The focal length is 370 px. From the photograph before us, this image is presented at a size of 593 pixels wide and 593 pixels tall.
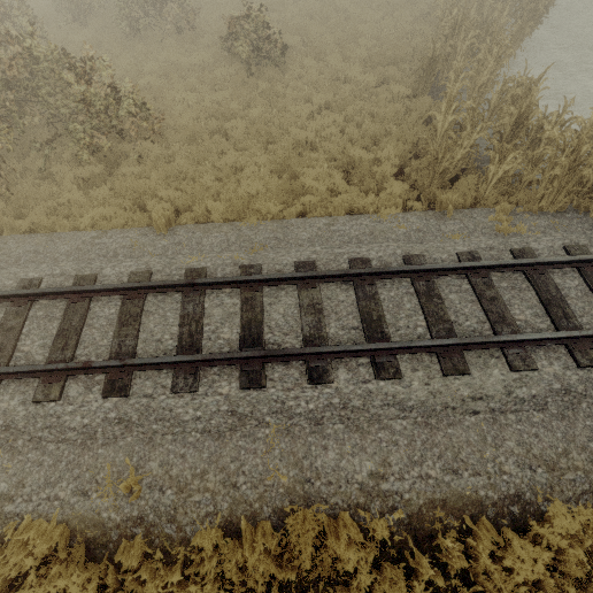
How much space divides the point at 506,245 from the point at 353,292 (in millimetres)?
3292

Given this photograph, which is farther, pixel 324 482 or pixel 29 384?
pixel 29 384

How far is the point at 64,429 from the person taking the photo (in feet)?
16.8

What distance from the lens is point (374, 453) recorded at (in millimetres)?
5122

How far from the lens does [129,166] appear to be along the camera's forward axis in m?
9.67

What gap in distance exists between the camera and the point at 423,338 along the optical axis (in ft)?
20.0

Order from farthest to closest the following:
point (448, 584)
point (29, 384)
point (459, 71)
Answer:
point (459, 71) > point (29, 384) > point (448, 584)

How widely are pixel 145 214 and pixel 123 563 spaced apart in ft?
20.2

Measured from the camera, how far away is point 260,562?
442cm

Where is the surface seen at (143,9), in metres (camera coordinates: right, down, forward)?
(-6.14, -11.40, 14.73)

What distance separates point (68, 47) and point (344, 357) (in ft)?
54.7

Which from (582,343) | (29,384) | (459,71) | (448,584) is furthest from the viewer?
(459,71)

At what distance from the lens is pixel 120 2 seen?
13.7 metres

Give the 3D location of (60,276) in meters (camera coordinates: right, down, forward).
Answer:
(-4.50, -0.38, 6.80)

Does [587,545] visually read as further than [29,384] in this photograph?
No

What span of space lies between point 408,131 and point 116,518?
435 inches

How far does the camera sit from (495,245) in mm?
7417

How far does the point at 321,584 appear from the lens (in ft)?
14.4

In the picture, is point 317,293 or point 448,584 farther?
point 317,293

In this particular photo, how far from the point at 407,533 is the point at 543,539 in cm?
174

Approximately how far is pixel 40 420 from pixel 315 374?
4.11 meters

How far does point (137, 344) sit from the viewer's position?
5920mm

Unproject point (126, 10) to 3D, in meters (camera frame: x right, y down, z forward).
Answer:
(-6.39, -10.71, 13.87)
